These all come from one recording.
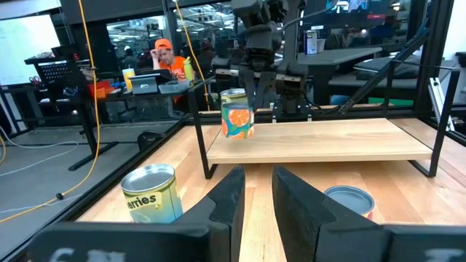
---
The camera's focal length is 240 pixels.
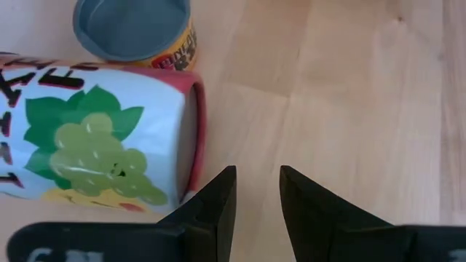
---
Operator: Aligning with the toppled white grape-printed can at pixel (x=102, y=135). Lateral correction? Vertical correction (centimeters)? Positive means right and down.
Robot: [-5.4, -2.8]
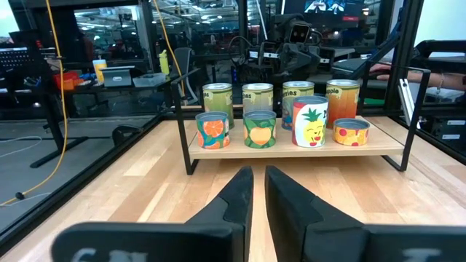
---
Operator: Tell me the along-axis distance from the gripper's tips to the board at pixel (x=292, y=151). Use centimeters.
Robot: 30.5
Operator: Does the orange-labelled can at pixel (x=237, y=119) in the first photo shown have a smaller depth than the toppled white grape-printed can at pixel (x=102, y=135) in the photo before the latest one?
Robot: No.
